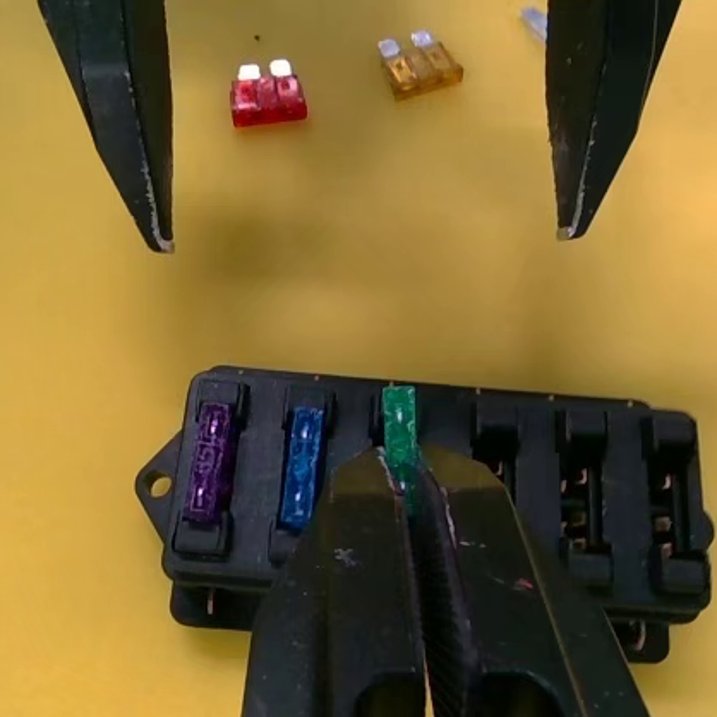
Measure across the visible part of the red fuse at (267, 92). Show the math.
Real size ≈ 1.8 cm
Opposite edges: (230, 98), (300, 87)
Size in pixels = √((300 - 230)² + (98 - 87)²) = 71 px
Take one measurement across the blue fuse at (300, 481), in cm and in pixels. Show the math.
Real size ≈ 2.2 cm
Opposite edges: (294, 530), (310, 406)
Size in pixels = √((310 - 294)² + (530 - 406)²) = 125 px
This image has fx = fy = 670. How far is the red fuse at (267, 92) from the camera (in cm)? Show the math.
Distance from the camera = focal length · real size / size in pixels = 670 · 1.8 / 71 = 17.0 cm
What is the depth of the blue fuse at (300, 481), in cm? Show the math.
Distance from the camera = focal length · real size / size in pixels = 670 · 2.2 / 125 = 11.8 cm
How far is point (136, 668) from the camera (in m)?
0.13
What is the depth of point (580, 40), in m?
0.11
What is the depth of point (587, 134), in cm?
10.8
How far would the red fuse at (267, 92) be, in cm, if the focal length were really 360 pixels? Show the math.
Distance from the camera = focal length · real size / size in pixels = 360 · 1.8 / 71 = 9.1 cm
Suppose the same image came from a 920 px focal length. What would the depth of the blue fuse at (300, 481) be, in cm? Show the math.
Distance from the camera = focal length · real size / size in pixels = 920 · 2.2 / 125 = 16.2 cm
